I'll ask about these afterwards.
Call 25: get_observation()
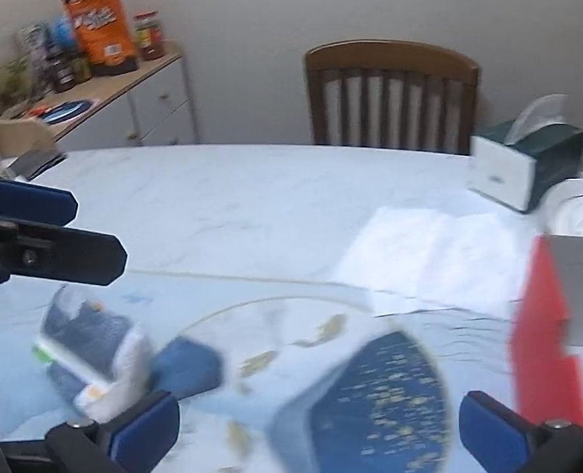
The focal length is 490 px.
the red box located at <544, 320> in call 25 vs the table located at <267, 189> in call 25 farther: the table
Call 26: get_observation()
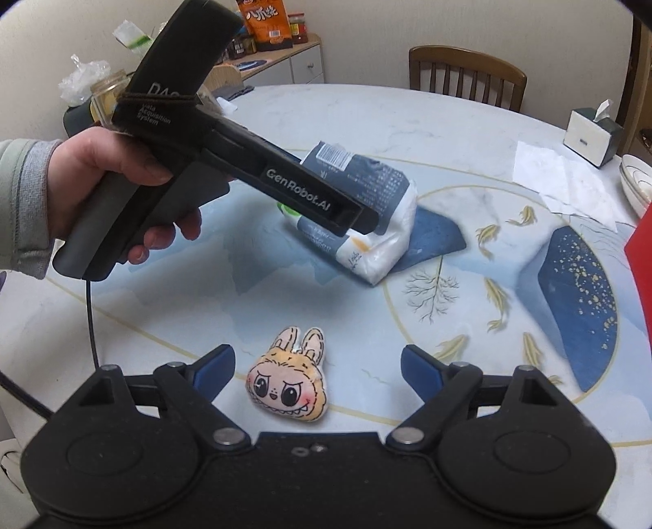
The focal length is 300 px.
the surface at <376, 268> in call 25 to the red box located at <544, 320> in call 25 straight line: 8.2 in
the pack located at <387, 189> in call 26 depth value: 8.1 in
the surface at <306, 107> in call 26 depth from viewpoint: 19.3 in
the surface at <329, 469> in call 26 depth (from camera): 1.9 in
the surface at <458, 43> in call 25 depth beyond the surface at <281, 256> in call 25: 25.4 in
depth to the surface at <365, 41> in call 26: 36.2 in
